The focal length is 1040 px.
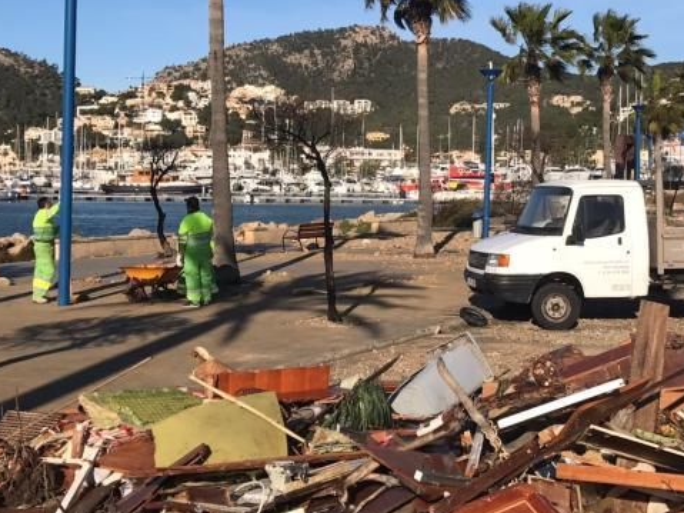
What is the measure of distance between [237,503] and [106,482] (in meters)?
1.01

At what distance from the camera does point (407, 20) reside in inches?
1072

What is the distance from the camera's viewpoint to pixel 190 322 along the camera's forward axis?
15.7 m

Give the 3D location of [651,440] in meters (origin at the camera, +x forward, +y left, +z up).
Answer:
(6.59, -1.97, -1.17)

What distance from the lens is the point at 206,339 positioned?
14184 millimetres

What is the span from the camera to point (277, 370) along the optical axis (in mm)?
9036

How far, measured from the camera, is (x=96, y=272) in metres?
22.4

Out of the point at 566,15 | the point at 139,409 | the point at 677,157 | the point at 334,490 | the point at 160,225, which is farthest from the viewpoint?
the point at 677,157

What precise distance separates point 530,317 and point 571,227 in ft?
6.29

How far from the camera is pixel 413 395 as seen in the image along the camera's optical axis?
28.6 ft

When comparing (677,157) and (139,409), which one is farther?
(677,157)

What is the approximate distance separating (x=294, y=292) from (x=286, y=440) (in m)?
11.7

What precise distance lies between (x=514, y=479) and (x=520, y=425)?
3.97 ft

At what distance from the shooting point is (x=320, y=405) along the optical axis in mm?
8877

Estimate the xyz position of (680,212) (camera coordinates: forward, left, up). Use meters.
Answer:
(53.73, -17.89, 2.31)

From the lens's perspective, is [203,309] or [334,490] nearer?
[334,490]

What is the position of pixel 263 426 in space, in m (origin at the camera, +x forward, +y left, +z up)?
(7.66, 0.55, -1.21)

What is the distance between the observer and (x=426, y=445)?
750 cm

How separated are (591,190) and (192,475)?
9255 millimetres

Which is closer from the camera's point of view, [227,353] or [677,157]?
[227,353]

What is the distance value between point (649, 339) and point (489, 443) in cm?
153

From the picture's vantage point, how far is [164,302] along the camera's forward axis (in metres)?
17.8

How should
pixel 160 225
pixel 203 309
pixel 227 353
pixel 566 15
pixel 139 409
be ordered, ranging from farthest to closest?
pixel 566 15 > pixel 160 225 > pixel 203 309 > pixel 227 353 > pixel 139 409
